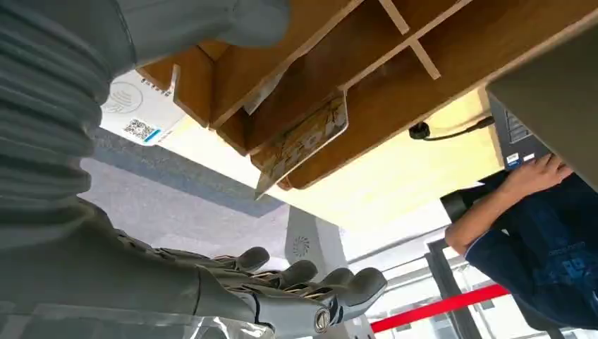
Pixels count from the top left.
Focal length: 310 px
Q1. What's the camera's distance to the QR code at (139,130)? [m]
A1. 0.264

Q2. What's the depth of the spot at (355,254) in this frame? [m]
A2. 3.146

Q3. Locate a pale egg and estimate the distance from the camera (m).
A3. Not in the image

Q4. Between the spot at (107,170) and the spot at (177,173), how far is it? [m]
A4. 0.318

